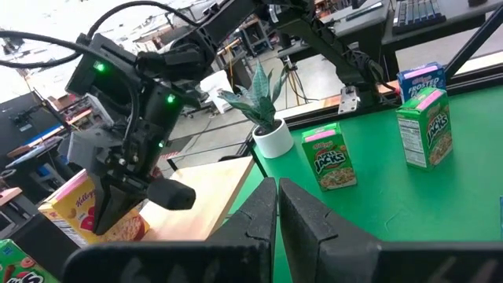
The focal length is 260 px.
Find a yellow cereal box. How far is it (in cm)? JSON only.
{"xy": [67, 207], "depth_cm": 30.8}
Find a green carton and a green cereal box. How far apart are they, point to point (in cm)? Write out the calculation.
Green carton: pixel (21, 270), depth ≈ 26.8 cm
Green cereal box: pixel (423, 113), depth ≈ 39.3 cm
Gap across the image ≈ 54.2 cm
Depth gap = 39.3 − 26.8 = 12.5 cm
Distance = √(gap across the image² + depth gap²) = √(54.2² + 12.5²) = 55.6 cm
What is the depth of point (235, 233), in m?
0.061
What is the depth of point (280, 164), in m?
0.669
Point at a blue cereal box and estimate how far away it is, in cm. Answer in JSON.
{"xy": [420, 78], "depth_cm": 49.4}
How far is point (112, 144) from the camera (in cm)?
27.7
